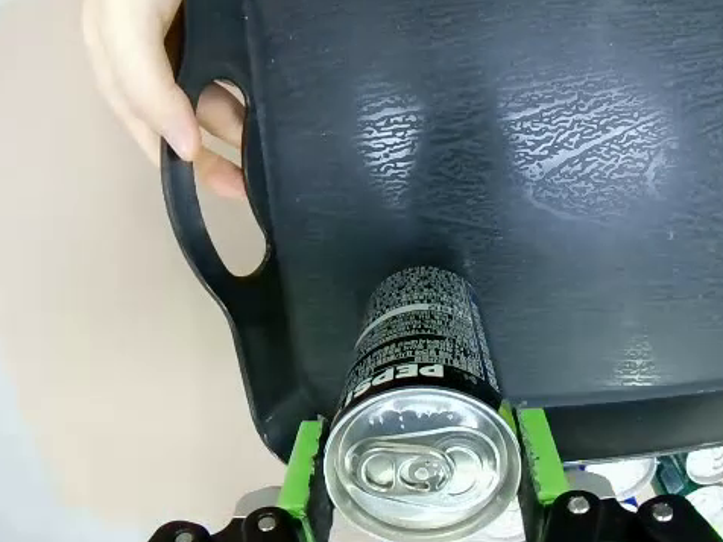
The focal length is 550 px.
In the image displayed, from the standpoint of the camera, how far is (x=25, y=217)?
46.7cm

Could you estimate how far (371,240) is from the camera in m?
0.261

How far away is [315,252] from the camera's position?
267 mm

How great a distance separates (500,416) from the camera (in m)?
0.122

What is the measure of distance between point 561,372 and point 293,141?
177mm

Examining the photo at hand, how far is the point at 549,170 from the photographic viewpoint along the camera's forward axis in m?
0.239

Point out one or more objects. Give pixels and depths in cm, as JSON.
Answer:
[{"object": "can", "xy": [419, 381], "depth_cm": 12.8}]

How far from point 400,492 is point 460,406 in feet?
0.087

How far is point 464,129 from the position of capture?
0.784ft

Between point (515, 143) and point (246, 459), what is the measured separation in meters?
0.420

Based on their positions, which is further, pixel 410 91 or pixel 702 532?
pixel 410 91

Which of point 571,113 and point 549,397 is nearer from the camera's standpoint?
point 571,113

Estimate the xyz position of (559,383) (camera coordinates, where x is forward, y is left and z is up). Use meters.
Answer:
(0.271, -0.104, -0.058)

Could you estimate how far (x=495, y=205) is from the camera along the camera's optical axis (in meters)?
0.248

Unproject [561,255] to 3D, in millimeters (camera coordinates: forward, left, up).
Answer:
(251, -95, 8)

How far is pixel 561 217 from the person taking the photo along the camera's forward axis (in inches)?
9.64

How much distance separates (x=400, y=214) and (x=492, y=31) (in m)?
0.095
